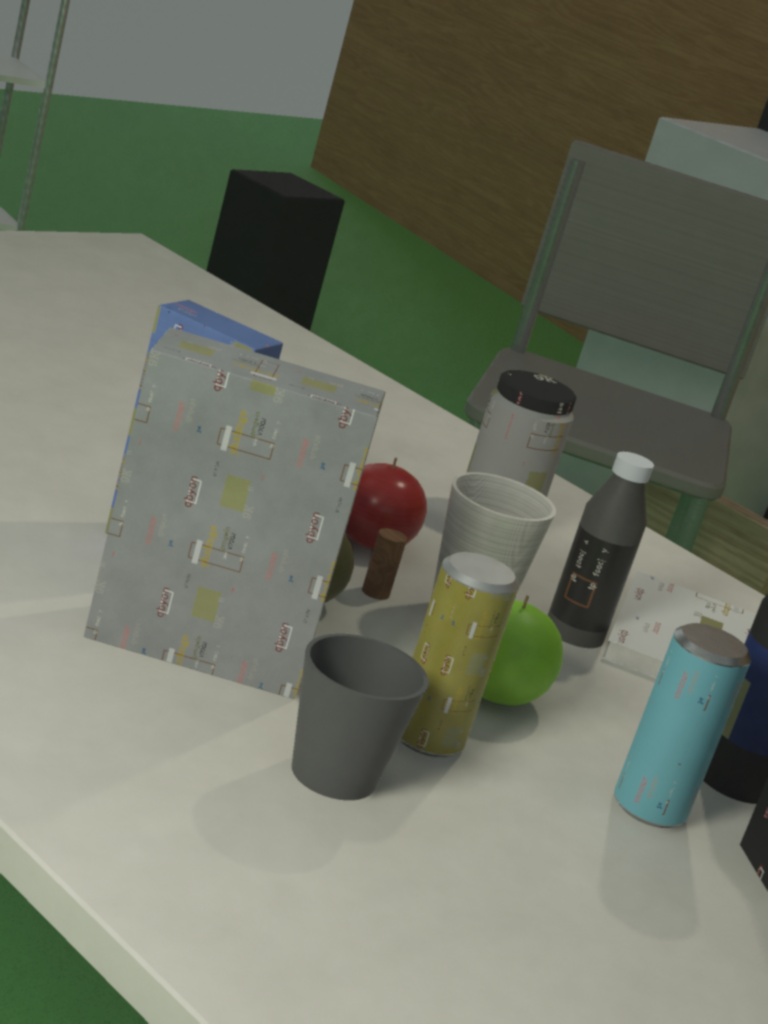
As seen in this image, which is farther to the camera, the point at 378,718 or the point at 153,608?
the point at 153,608

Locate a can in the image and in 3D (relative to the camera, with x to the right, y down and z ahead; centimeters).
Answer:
(681,724), at (19.5, 13.9, 113.3)

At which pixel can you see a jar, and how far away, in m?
(524, 429), 1.524 m

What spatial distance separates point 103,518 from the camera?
54.09 inches

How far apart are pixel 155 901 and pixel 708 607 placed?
704 mm

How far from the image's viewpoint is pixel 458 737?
1167mm

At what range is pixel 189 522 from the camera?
1.150 meters

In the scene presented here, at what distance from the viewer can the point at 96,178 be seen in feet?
17.603

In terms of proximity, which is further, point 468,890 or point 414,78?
point 414,78

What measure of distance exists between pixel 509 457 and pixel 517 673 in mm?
348

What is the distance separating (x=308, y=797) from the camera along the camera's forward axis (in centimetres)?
108.2

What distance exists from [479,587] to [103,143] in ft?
16.353

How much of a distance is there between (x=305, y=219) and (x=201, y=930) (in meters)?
3.306

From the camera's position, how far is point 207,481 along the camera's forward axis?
1139mm

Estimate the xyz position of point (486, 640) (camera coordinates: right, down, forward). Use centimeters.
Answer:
(6.7, 8.4, 113.6)

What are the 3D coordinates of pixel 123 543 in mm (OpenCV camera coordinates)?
(-175, 21, 1161)

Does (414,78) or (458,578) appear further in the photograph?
(414,78)

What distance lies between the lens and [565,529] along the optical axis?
1631 millimetres

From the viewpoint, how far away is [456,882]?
1.040 metres
